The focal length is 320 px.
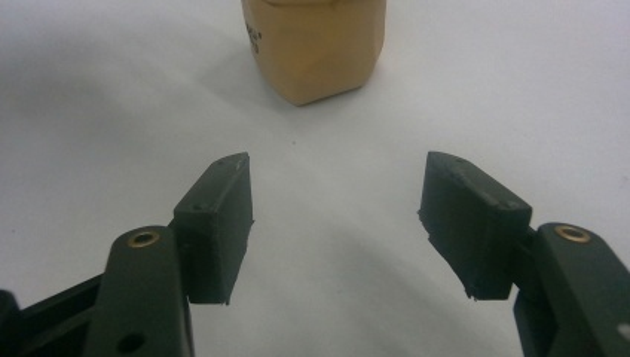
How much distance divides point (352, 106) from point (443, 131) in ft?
0.164

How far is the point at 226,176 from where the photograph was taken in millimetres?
87

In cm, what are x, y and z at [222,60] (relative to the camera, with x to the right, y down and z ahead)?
(-5.9, -7.6, 20.7)

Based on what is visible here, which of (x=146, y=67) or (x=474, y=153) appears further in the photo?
(x=146, y=67)

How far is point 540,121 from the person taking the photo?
0.554 feet

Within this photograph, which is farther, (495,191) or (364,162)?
(364,162)

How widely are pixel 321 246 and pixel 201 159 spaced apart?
0.077m

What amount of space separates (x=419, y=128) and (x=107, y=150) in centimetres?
16.5

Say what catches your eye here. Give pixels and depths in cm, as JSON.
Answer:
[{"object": "bowl", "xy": [315, 48], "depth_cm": 14.9}]

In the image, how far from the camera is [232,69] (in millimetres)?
202

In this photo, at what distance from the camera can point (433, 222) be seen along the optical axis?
9.7cm

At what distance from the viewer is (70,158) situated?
0.553ft

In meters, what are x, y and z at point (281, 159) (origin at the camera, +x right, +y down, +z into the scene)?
(-0.016, -0.009, 0.163)

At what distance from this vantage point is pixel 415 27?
0.217 metres

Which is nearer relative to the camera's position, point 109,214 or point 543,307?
point 543,307

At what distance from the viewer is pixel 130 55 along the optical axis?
0.214 meters

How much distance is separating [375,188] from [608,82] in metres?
0.154

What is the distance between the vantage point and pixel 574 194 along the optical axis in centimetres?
14.5
